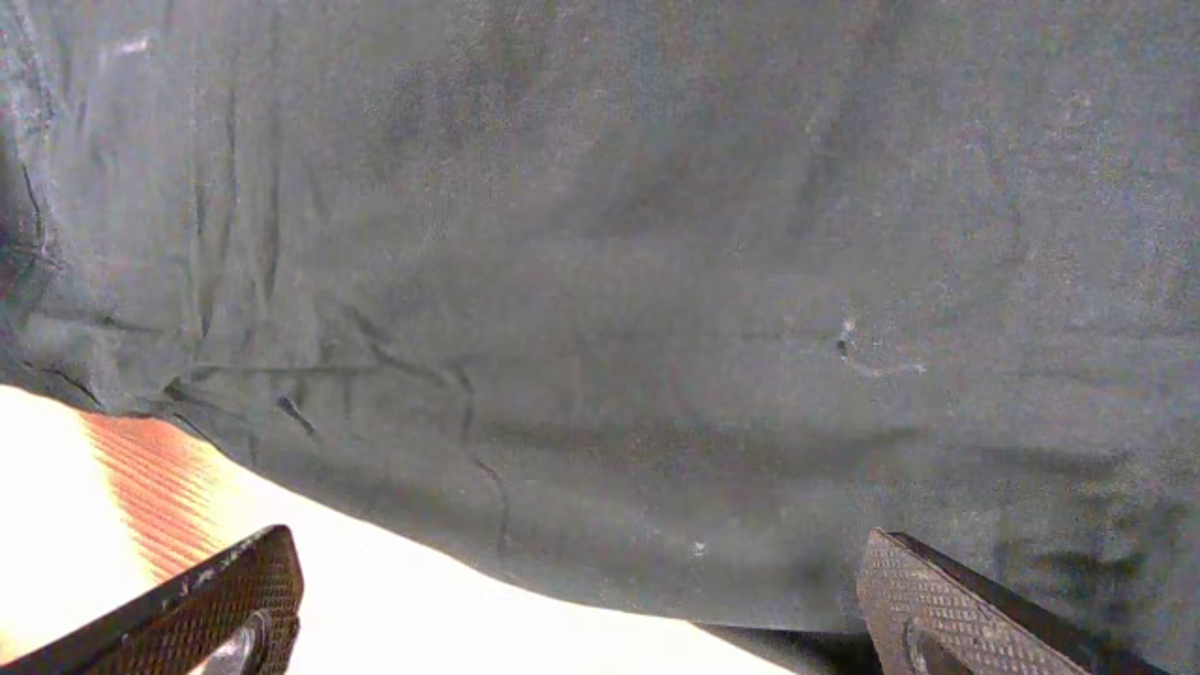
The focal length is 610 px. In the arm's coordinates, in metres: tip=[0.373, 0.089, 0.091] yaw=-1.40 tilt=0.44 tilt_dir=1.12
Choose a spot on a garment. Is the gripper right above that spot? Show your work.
Garment: at (668, 289)
Going straight down, the gripper lands at: (713, 393)
Error right in the picture: about -0.016 m
Error up in the picture: about 0.032 m
Picture right, in the arm's axes = (cos(yaw), sin(yaw)) = (cos(-1.40), sin(-1.40)) = (0.170, -0.985)
Picture up, in the arm's axes = (-sin(yaw), cos(yaw)) = (0.985, 0.170)
Move = error right * picture right + error up * picture up = -0.016 * (0.170, -0.985) + 0.032 * (0.985, 0.170) = (0.029, 0.021) m
New position = tip + move = (0.373, 0.089) + (0.029, 0.021) = (0.402, 0.110) m
Length of the move = sqrt(0.029^2 + 0.021^2) = 0.036 m
Lined up (within 0.02 m)? 0.036 >= 0.02, so no
